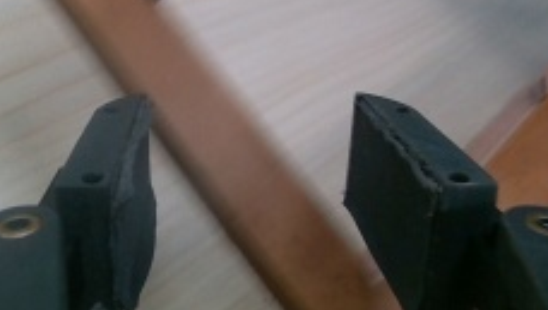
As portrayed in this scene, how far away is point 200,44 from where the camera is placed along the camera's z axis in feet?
0.631

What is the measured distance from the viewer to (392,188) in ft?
0.282

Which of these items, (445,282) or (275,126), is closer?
(445,282)

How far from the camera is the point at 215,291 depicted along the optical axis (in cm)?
14.8

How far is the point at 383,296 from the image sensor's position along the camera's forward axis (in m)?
0.094

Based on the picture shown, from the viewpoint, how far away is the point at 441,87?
24.9 cm

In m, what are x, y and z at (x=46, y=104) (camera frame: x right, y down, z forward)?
(-0.069, -0.015, 0.150)

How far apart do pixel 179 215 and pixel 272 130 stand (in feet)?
0.168

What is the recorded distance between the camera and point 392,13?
10.46 inches

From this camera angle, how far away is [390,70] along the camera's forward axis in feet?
0.786

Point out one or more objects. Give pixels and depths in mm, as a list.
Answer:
- rail (171,82): 105 mm

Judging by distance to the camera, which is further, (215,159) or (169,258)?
(169,258)

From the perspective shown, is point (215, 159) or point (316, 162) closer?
point (215, 159)

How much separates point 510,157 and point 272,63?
9.2 centimetres

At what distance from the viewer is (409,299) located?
81 millimetres

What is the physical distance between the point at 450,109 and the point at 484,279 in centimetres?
17.8

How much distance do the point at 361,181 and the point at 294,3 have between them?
15.3 centimetres

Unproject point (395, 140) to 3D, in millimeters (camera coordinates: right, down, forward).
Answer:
(19, -3, 87)
